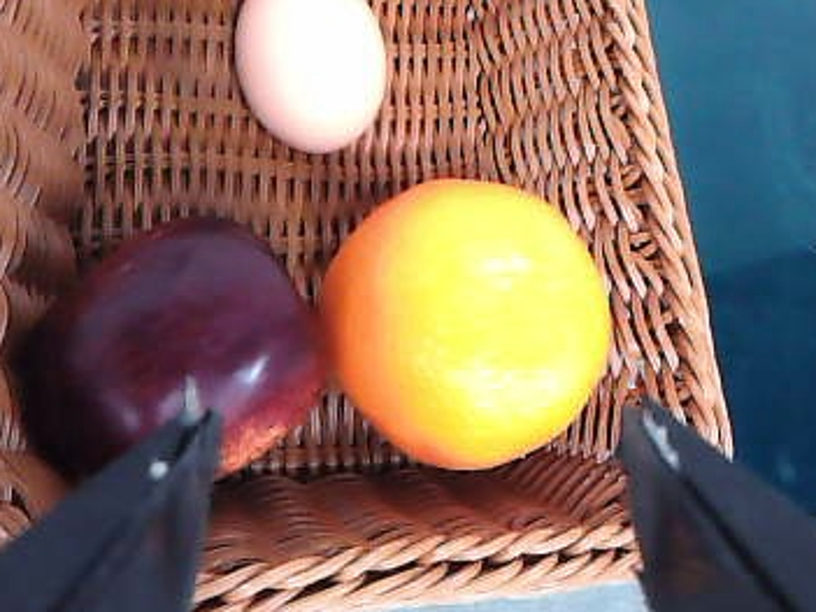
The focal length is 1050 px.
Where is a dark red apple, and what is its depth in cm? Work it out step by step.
Pixel: (196, 301)
Edges: (49, 458), (287, 275)
Span in the image = √((287 − 49)² + (458 − 275)²) = 300 px
Actual span ≈ 6.8 cm
Depth = focal length × actual span ÷ span in the image = 1050 × 6.8 ÷ 300 = 23.8 cm
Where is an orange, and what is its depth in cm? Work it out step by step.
Pixel: (463, 294)
Edges: (367, 218), (569, 421)
Span in the image = √((569 − 367)² + (421 − 218)²) = 286 px
Actual span ≈ 7.3 cm
Depth = focal length × actual span ÷ span in the image = 1050 × 7.3 ÷ 286 = 26.8 cm
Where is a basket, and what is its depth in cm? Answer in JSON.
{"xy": [91, 119], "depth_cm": 30.3}
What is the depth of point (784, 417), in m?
0.365
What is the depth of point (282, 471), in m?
0.291
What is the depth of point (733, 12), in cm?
42.4
